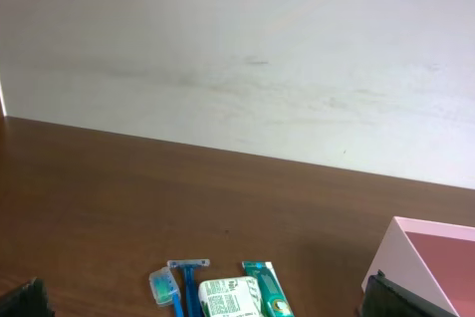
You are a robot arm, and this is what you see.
Q1. Compute the displacement from the fingertips to the green toothpaste box at x=275, y=308 in the end-effector frame.
1. 0.06 m left; 0.16 m down; 0.14 m forward 2. 0.06 m right; 0.16 m up; 0.14 m forward 3. 0.06 m right; 0.16 m down; 0.14 m forward 4. 0.06 m left; 0.16 m up; 0.14 m forward
A1. 3

Q2. On which side, left or right, of the fingers is the blue razor at x=186, y=265?
1. right 2. left
A2. 2

Q3. How far is the fingertip position from the toothbrush at x=164, y=288?
1. 0.23 m 2. 0.12 m
A3. 1

Q4. How far does the hand have to reach forward to get level with the blue razor at x=186, y=265?
1. 0.20 m 2. 0.13 m
A4. 1

